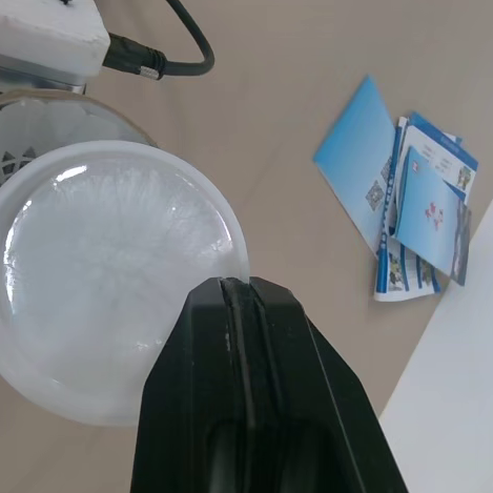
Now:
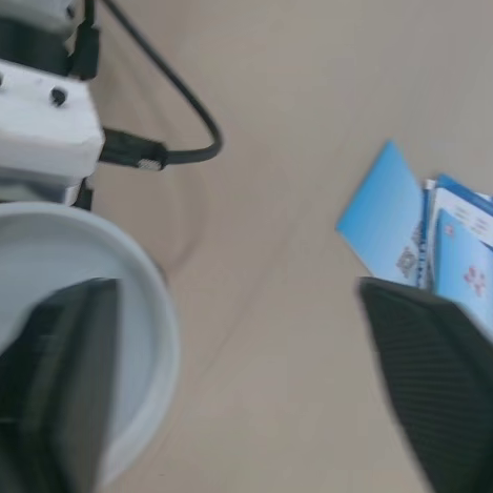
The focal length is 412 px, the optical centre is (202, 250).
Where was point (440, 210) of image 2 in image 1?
[410, 148]
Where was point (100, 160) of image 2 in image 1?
[104, 64]
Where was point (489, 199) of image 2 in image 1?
[454, 139]
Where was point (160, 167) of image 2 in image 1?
[158, 76]
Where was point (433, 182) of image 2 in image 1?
[405, 120]
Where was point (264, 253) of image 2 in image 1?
[245, 178]
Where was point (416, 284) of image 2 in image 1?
[382, 216]
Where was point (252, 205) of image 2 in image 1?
[236, 130]
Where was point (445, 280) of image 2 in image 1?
[407, 214]
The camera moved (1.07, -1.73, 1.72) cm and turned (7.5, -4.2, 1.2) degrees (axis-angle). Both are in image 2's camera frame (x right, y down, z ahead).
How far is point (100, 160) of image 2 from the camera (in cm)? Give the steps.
Same point in image 1: (104, 64)
Lens distortion: small
Corrected for the turn = (104, 64) rotated by (-7.5, 4.2, -1.2) degrees = (136, 129)
Parallax in x = 136 − 100 = 36 px
Pixels from centre = 136 − 202 = -66 px
Depth = (focal length × move right − pixels from centre × move ahead) ÷ parallax = (412 × 1.07 − (-66) × 1.72) ÷ 36 = (440.84 − (-113.52)) ÷ 36 = 554.36 ÷ 36 = 15.4 cm
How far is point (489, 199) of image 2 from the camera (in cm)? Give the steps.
Same point in image 1: (454, 139)
Lens distortion: small
Corrected for the turn = (454, 139) rotated by (-7.5, 4.2, -1.2) degrees = (488, 186)
Parallax in y = 186 − 199 = -13 px
Pixels from centre = 186 − 250 = -64 px
Depth = (focal length × move down − pixels from centre × move ahead) ÷ parallax = (412 × (-1.73) − (-64) × 1.72) ÷ (-13) = (-712.76 − (-110.08)) ÷ (-13) = -602.68 ÷ (-13) = 46.4 cm
